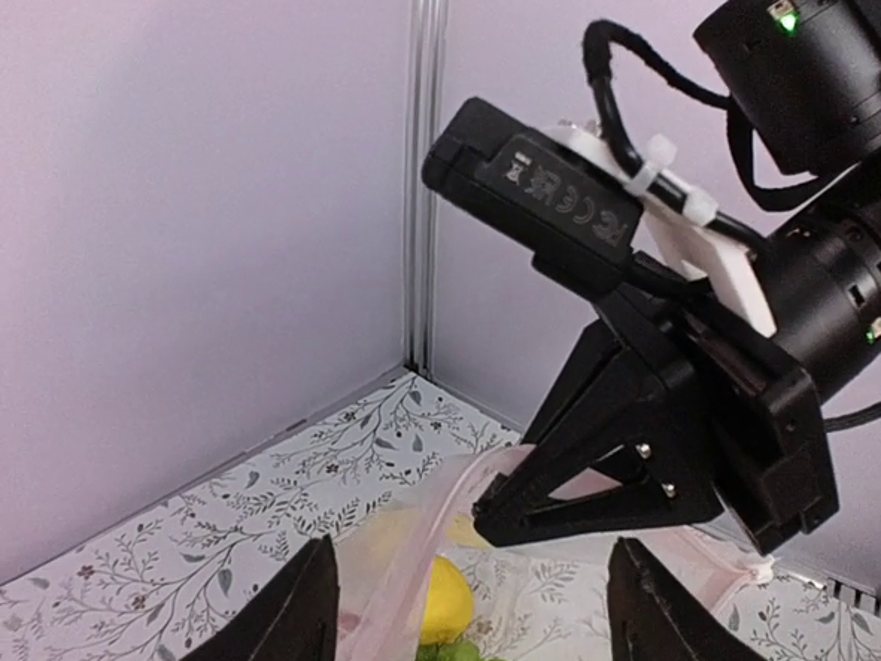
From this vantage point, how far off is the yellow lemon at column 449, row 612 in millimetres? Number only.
321

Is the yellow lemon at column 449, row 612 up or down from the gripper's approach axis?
down

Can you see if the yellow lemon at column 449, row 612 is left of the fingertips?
yes

